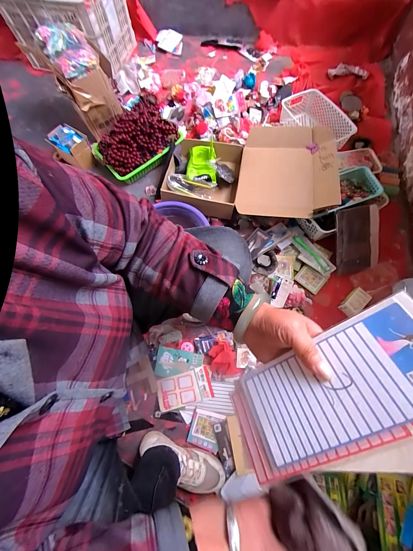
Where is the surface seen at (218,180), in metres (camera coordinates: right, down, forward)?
(0.049, -0.379, 0.969)

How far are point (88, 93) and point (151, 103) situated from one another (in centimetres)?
31.6

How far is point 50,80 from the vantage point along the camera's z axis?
1.400m

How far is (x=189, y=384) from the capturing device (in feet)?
2.446

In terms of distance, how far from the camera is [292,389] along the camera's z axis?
0.269 m

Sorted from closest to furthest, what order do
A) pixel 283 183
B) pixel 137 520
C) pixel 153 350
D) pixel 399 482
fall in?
pixel 137 520 < pixel 399 482 < pixel 153 350 < pixel 283 183

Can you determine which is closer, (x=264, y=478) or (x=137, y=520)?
(x=264, y=478)

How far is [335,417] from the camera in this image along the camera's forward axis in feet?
0.774

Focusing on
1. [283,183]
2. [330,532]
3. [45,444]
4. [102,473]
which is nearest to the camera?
[45,444]

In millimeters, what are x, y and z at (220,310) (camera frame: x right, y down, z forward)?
(17, 44, 310)

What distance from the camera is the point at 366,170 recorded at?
85.5 cm

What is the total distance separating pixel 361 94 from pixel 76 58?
1.267m

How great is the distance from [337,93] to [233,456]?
1.520 m

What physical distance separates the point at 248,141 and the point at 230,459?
44.45 inches

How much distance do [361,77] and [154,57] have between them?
3.692ft

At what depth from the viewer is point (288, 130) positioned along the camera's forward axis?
0.932m

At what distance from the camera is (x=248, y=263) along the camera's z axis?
401mm

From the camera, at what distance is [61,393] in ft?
0.746

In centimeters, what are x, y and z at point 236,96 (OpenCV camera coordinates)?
(13.3, -78.1, 106.6)

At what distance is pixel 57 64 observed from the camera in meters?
0.910

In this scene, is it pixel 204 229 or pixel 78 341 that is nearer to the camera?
pixel 78 341

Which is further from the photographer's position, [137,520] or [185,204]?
[185,204]

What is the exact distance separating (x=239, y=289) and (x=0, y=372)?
23.8 centimetres
